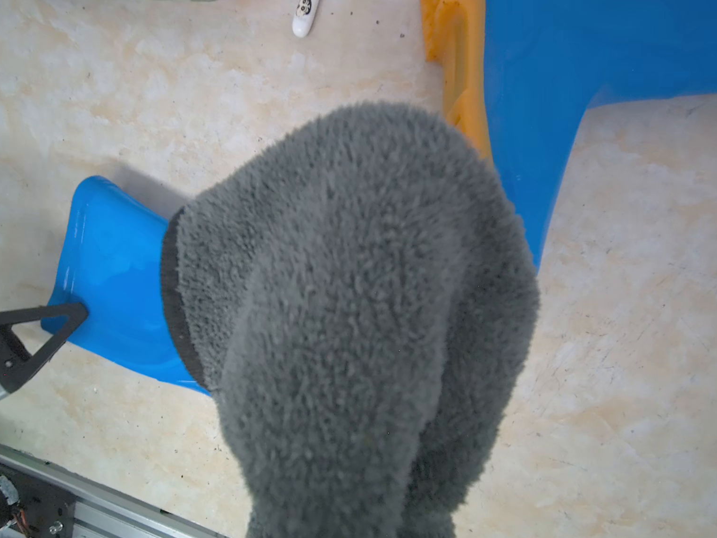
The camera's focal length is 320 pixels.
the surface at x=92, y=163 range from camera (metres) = 0.310
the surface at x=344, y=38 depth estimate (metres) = 0.271
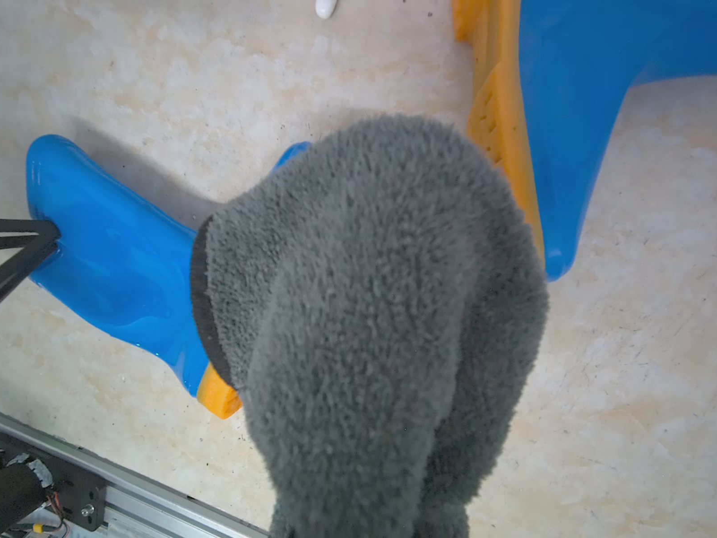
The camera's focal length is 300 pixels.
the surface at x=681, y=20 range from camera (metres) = 0.174
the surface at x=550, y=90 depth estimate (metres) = 0.168
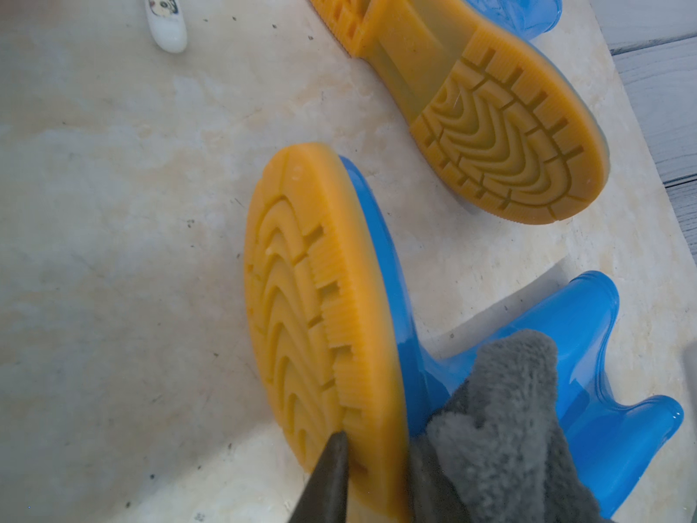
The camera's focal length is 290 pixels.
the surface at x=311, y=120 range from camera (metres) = 0.176
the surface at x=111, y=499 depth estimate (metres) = 0.109
